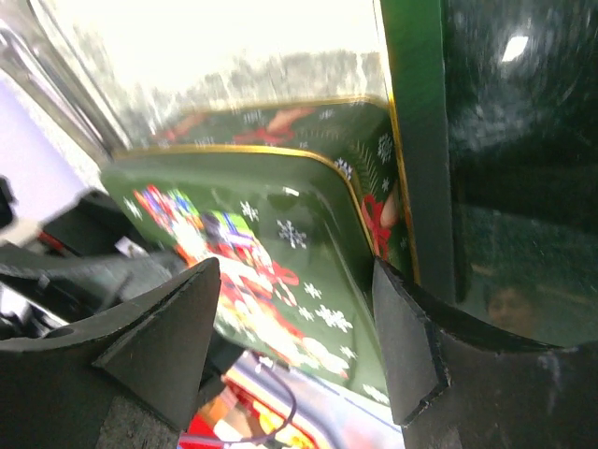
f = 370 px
### What's the z-distance of the spot at pixel column 440, row 144 from the camera, in mm? Number only.
140

### How far from the camera would you say the spot at pixel column 291, row 141 is, in mm? Number only.
142

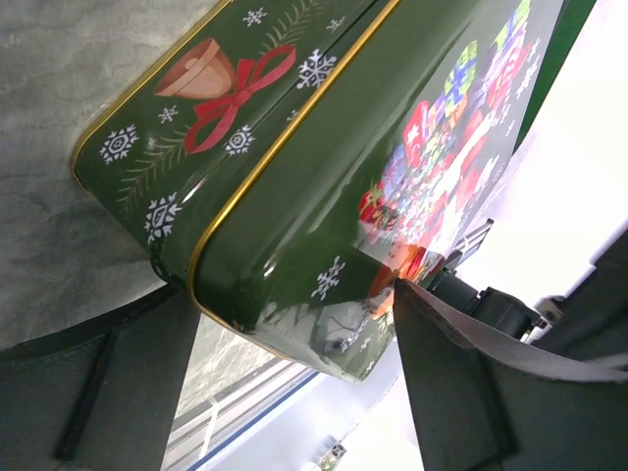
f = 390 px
### What's the z-distance of the spot at pixel column 20, row 182 from the camera, in mm? Number only.
97

### How far from the camera would you say the spot at pixel column 313, row 380 is, in mm? Number only.
394

